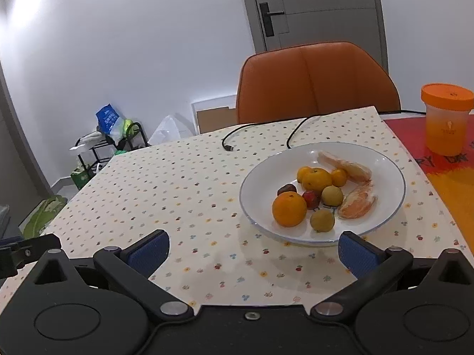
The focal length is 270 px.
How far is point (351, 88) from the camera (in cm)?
68.9
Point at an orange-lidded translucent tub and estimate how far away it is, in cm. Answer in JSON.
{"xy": [450, 104], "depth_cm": 30.5}
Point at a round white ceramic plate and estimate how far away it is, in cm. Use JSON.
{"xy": [277, 170], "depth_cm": 37.9}
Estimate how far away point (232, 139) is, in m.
0.572
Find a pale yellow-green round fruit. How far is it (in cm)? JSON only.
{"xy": [332, 196], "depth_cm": 30.4}
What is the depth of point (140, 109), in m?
1.860
